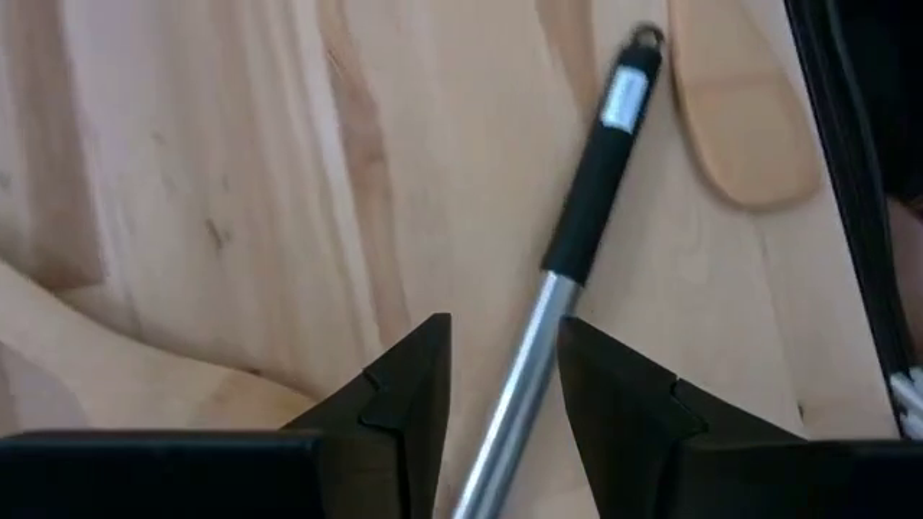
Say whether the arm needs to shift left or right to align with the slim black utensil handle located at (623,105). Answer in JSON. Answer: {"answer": "right"}
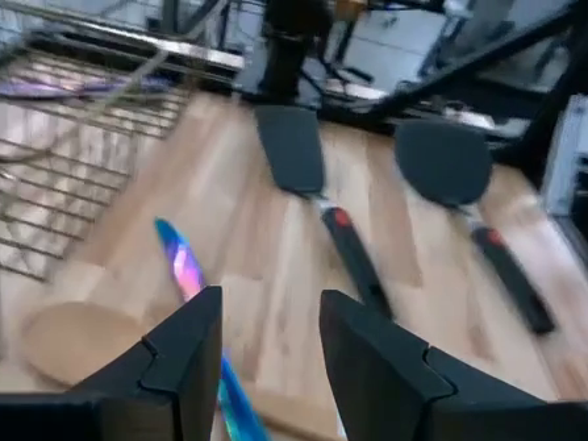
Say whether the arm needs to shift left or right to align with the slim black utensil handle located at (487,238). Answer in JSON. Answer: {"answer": "right"}
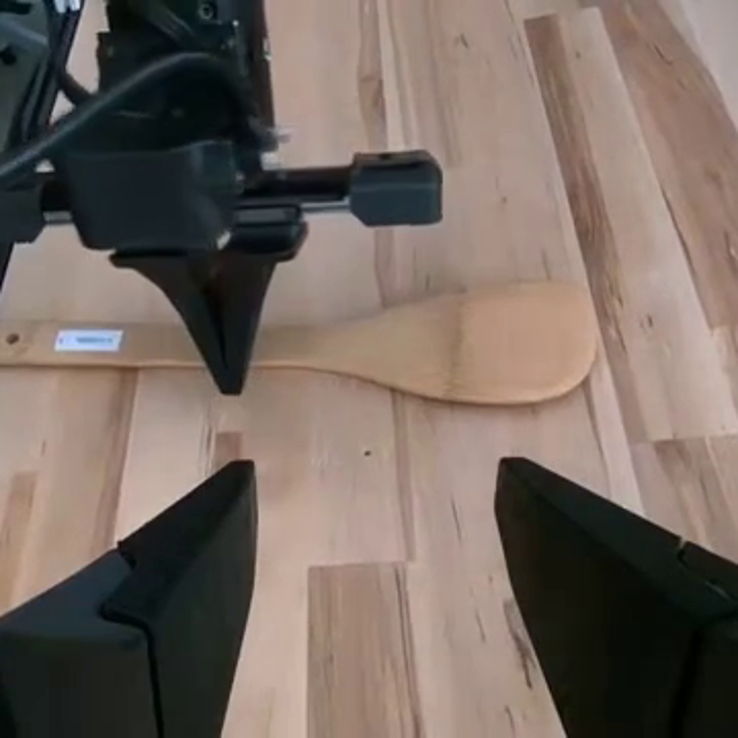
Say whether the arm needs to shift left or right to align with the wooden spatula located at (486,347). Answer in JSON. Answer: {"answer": "right"}
